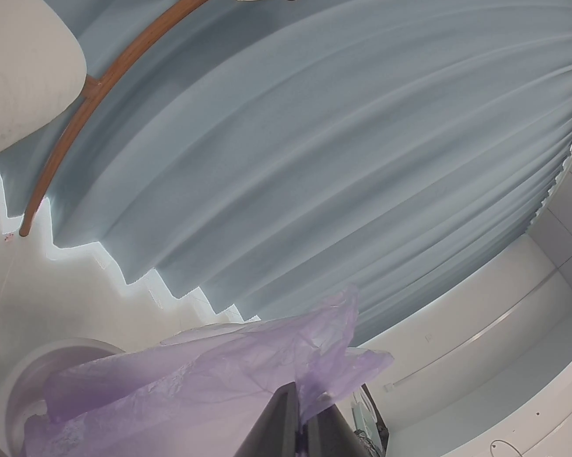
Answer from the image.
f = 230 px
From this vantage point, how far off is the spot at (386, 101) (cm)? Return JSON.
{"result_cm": 46.0}

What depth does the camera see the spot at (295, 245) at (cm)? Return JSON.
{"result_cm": 77.1}

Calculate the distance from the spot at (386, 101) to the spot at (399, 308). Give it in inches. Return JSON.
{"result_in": 72.2}

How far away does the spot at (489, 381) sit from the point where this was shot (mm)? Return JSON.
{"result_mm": 1442}

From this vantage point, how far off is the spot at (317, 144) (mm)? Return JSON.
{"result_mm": 597}

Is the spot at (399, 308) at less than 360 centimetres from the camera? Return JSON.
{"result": true}

